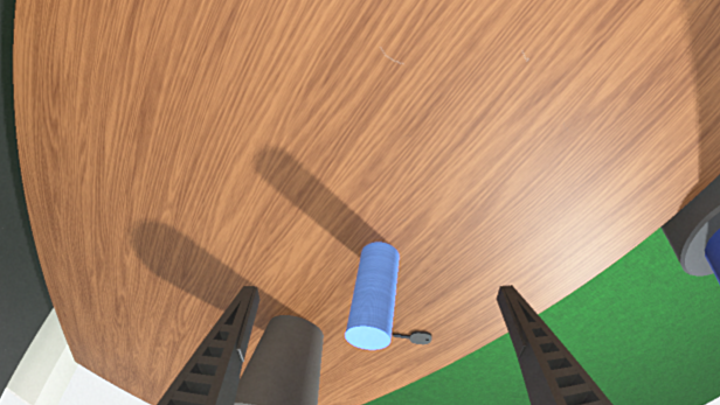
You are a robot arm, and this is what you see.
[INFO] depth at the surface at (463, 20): 7 in
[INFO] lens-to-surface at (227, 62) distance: 8 in
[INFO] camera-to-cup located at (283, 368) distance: 13 in
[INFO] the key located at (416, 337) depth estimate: 14 in
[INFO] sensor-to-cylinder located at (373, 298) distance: 10 in
